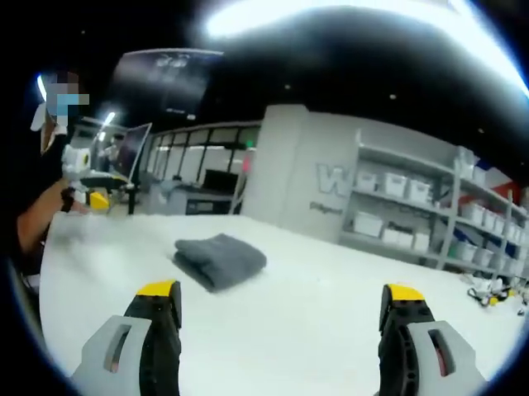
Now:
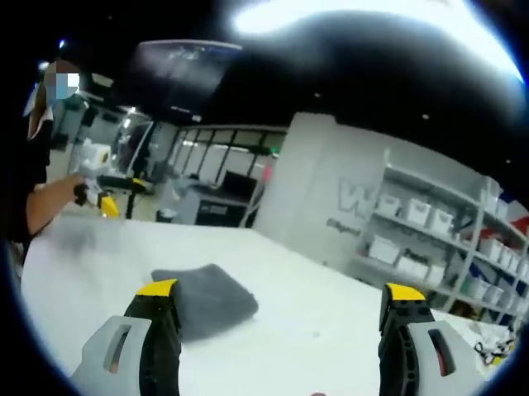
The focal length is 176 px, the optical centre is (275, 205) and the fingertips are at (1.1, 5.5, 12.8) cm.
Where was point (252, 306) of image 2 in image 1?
[262, 261]
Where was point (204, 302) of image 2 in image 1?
[219, 261]
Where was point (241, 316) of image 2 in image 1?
[253, 270]
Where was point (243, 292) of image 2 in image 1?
[253, 250]
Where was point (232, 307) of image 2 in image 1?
[245, 263]
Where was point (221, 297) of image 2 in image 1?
[234, 257]
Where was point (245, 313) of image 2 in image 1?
[257, 267]
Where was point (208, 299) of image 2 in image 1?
[223, 259]
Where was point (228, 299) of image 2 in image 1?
[240, 257]
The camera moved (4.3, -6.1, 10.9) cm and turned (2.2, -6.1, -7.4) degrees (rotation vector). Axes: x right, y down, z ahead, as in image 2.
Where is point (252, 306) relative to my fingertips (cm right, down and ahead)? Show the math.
In image 1: (262, 261)
Lens distortion: too large to triangulate
Estimated depth ≈ 32.3 cm
Right of the camera ≈ -4.8 cm
Down from the camera ≈ 21.2 cm
Offset = (right, down, depth) - fingertips = (-4.8, 21.2, 32.3) - (1.1, 5.5, 12.8) = (-5.9, 15.7, 19.5) cm
Would the fingertips close on that exact spot? no
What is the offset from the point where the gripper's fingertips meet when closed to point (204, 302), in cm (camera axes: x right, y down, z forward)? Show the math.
In image 1: (219, 261)
Lens distortion: too large to triangulate
Estimated depth ≈ 27.2 cm
Right of the camera ≈ -13.2 cm
Down from the camera ≈ 18.1 cm
Offset = (right, down, depth) - fingertips = (-13.2, 18.1, 27.2) - (1.1, 5.5, 12.8) = (-14.3, 12.6, 14.4) cm
Would the fingertips close on that exact spot? no
